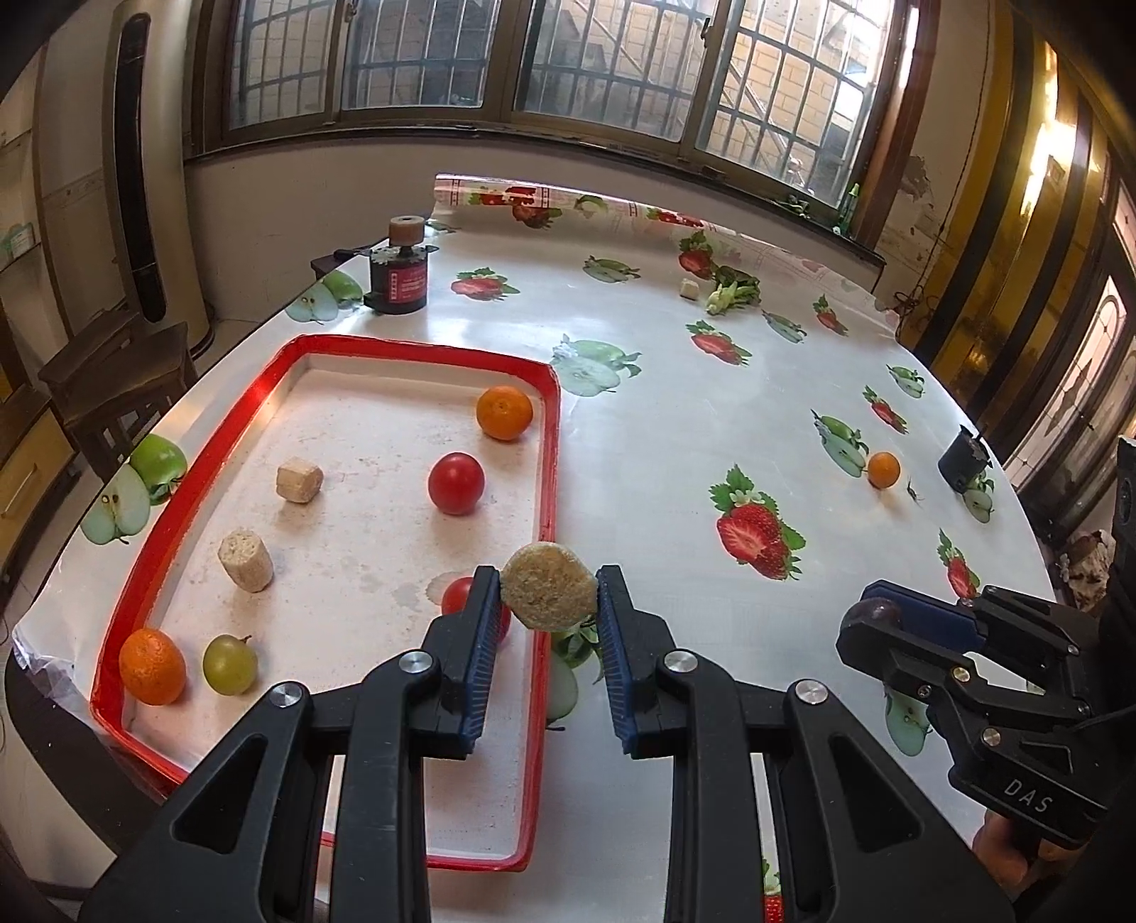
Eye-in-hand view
To put the red-rimmed tray located at x=364, y=402 dead centre, is aiming the camera a bit more to the left the correct fix?
Answer: yes
Suppose the red-rimmed tray located at x=364, y=402 moved straight down the image without any sideways drift. Would it end up in the left half of the frame?
Answer: yes
